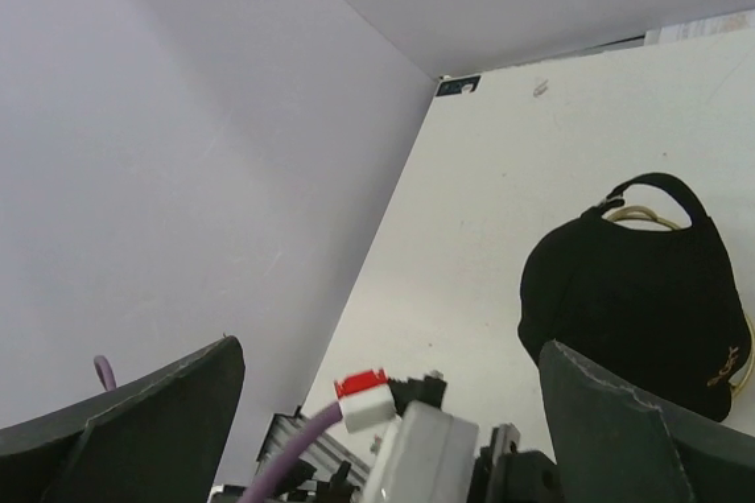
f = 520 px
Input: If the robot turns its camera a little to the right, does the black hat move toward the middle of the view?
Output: yes
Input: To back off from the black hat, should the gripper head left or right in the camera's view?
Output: left
